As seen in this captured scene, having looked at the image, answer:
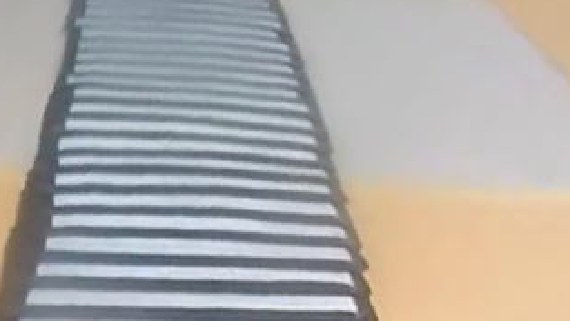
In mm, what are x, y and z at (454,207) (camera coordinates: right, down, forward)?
(128, 36, 795)

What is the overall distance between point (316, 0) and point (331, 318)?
0.822 m

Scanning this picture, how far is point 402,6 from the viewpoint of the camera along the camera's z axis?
1.099 m

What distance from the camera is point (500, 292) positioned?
2.624 feet

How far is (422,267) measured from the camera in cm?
86.2

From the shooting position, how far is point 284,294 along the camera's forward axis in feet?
1.611

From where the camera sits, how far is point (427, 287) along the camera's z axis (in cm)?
86.0

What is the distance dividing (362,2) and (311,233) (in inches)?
26.49

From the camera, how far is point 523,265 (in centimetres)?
75.9

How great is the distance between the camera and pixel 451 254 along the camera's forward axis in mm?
832

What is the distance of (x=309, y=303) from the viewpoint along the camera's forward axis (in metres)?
0.489

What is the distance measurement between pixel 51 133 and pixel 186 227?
123mm

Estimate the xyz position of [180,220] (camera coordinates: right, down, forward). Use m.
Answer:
(-0.054, 0.031, 0.523)

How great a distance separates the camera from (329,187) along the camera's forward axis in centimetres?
59.4

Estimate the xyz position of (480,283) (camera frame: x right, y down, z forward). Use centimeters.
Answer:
(14.9, 9.5, 80.2)
